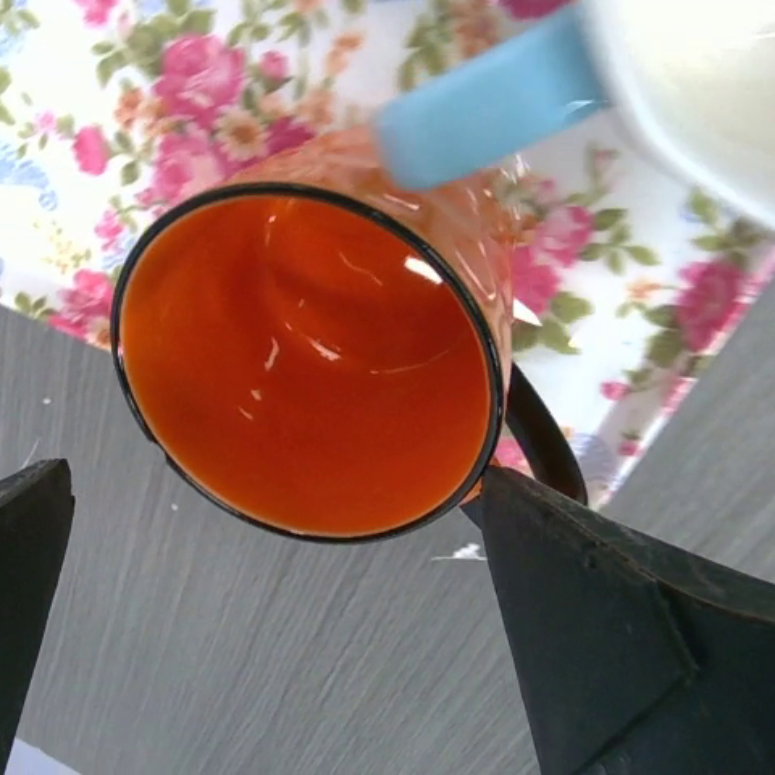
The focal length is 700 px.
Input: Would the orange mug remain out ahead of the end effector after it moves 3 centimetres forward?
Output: Yes
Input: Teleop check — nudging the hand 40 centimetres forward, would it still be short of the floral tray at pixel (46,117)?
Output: No
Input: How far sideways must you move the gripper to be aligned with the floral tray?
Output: Should be 7.9 centimetres to the left.
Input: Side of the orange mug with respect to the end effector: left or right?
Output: From what I can see, right.
